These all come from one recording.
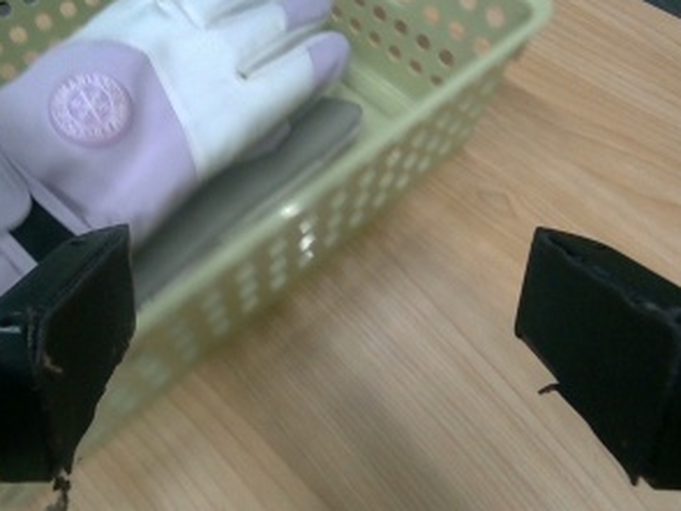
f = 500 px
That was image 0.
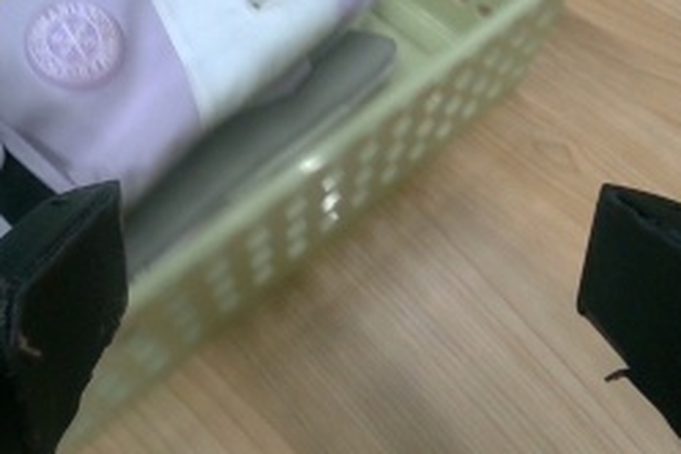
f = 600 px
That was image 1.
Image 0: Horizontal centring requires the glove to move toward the right.
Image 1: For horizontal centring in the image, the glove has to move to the right.
